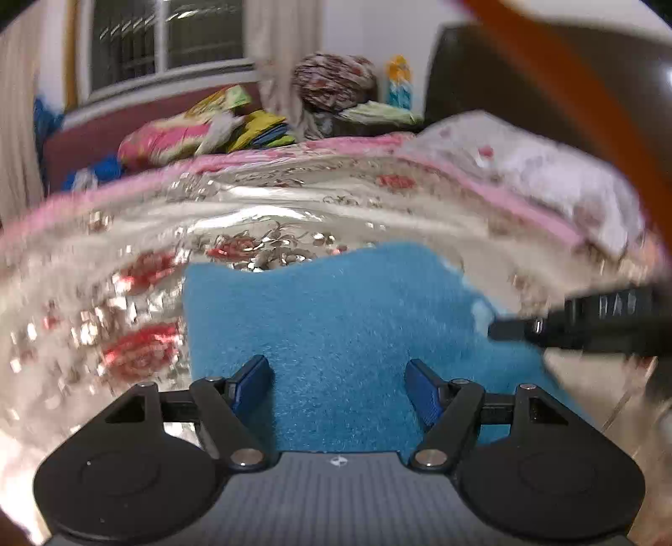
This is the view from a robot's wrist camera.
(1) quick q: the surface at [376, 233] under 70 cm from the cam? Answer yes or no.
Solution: Yes.
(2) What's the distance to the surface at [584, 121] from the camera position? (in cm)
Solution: Roughly 63.9 cm.
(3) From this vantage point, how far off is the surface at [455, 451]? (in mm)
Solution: Roughly 62 mm.
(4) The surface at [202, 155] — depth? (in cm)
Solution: Roughly 130.8 cm.
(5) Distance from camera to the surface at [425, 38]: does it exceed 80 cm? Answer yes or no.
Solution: Yes.
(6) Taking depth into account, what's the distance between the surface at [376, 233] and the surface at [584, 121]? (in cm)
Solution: Roughly 84.7 cm.
